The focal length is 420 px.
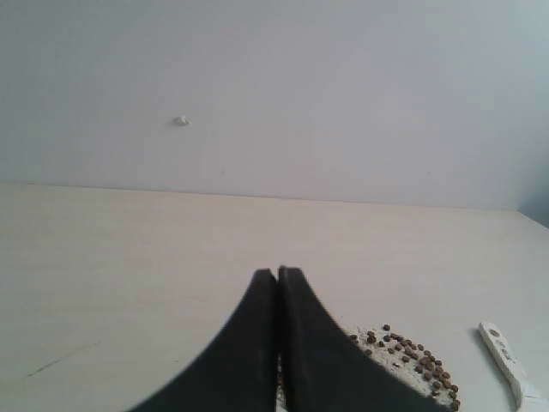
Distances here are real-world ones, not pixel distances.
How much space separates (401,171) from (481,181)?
0.695ft

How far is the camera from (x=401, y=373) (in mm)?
445

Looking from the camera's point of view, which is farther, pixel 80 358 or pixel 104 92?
pixel 104 92

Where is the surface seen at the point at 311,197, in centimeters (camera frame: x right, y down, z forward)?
(7.5, 2.2, 80.9)

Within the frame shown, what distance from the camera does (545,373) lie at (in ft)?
1.645

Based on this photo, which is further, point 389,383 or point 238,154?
point 238,154

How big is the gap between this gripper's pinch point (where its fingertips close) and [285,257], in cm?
48.8

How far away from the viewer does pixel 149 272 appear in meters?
0.506

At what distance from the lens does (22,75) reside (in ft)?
1.852

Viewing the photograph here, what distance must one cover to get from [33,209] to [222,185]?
28.8 cm

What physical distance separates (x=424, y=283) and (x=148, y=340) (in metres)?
0.404

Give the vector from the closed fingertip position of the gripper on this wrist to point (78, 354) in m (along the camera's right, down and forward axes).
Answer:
(-0.174, 0.117, 0.259)

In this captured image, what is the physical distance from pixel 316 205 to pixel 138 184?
0.324 metres

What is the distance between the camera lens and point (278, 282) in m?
0.106

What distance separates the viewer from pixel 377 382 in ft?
0.213

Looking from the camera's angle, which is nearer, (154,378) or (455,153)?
(154,378)

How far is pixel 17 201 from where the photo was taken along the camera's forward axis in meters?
0.587

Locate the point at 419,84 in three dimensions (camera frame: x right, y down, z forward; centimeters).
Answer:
(25.9, -18.0, 74.8)

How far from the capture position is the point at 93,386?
1.160ft

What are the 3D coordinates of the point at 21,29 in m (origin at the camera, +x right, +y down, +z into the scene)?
(-0.317, -0.198, 0.538)

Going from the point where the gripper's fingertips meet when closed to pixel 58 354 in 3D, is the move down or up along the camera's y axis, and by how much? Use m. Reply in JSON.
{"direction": "down", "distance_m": 0.115}

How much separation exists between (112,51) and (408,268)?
0.535m

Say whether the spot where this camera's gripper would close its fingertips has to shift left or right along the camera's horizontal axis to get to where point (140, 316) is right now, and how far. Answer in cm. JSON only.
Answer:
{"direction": "left", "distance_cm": 13.8}

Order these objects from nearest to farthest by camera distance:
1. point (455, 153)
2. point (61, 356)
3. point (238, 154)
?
point (61, 356) < point (238, 154) < point (455, 153)

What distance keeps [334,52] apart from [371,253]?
0.325 meters

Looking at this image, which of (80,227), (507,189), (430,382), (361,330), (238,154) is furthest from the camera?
(507,189)

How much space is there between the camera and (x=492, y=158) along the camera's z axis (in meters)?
0.895
